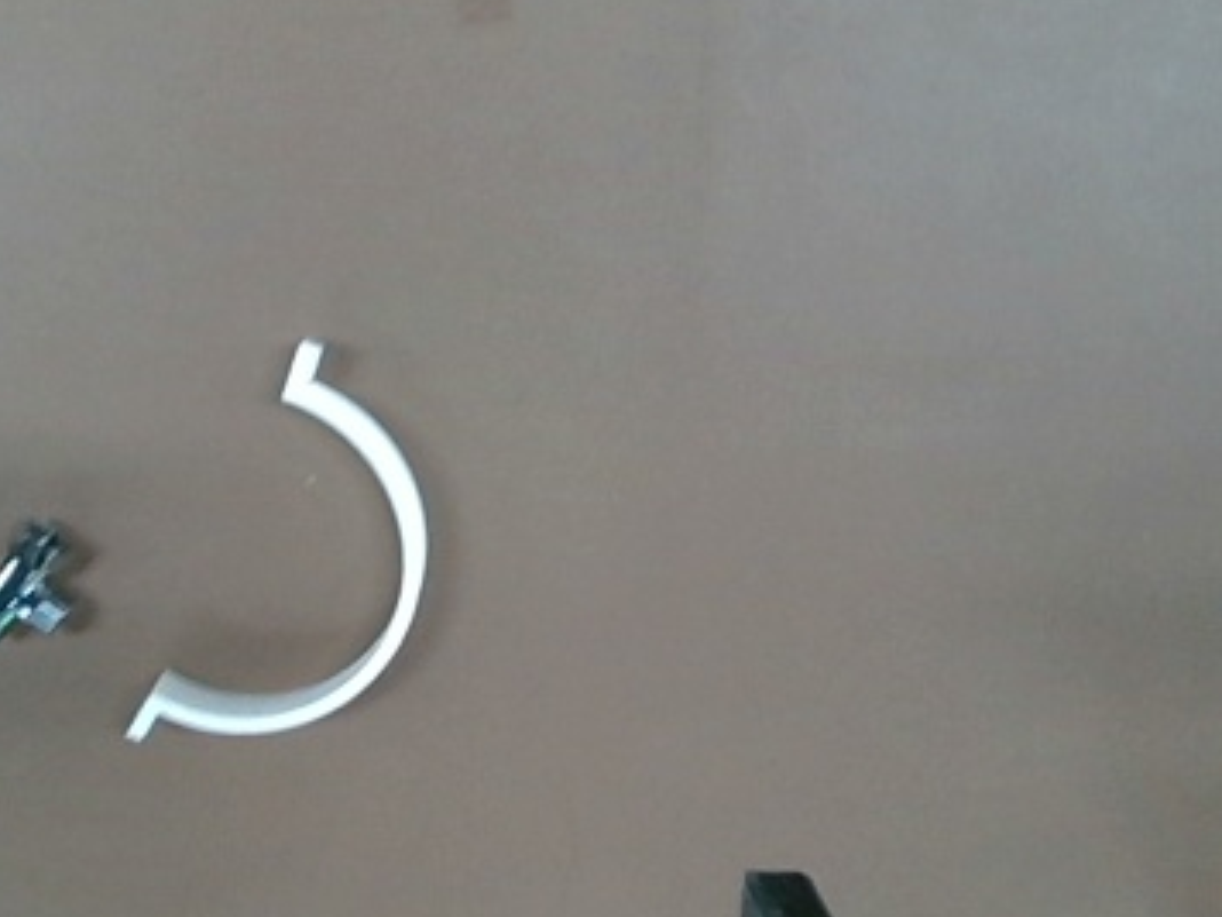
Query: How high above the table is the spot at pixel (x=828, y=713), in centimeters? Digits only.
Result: 0.0
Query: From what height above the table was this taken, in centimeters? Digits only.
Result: 57.7
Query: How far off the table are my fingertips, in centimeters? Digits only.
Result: 42.4
